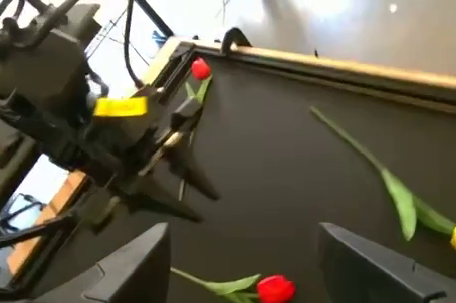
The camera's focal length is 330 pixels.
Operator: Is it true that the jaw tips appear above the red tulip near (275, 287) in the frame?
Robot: yes
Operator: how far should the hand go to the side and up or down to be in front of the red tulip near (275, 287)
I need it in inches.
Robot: right 2.4 in, then down 8.7 in
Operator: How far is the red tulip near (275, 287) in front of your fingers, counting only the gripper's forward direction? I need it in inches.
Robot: about 9.9 in
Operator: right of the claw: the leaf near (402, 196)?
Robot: yes
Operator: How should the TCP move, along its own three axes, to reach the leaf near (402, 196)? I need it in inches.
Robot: right 8.0 in, then down 3.7 in, then forward 10.1 in
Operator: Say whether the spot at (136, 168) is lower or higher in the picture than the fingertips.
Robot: higher
